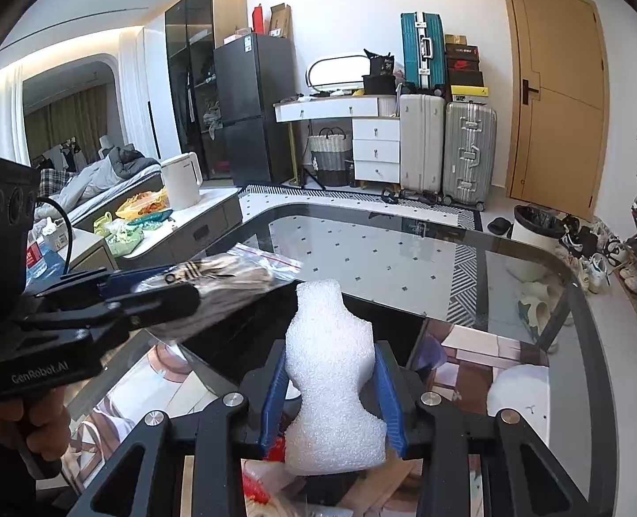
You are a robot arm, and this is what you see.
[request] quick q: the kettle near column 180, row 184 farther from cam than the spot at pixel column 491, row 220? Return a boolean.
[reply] False
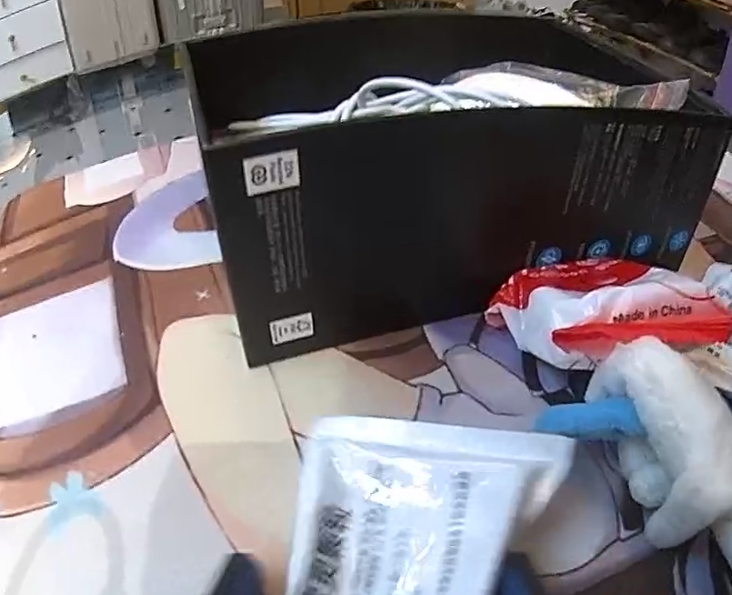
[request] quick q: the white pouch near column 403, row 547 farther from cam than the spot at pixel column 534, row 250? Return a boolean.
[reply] False
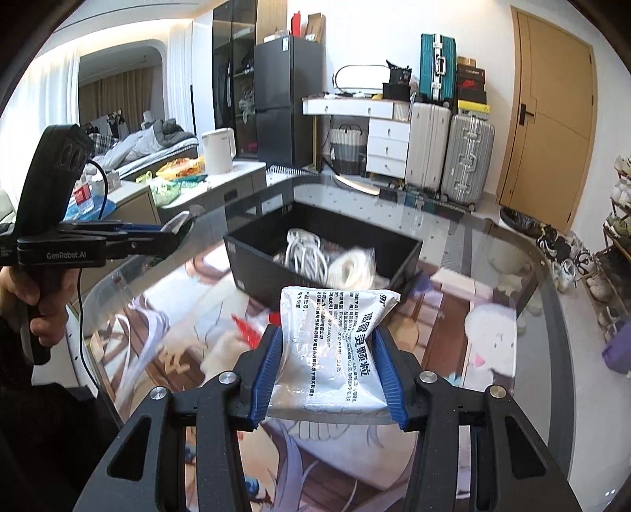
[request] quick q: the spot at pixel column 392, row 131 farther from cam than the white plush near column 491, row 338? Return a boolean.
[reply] True
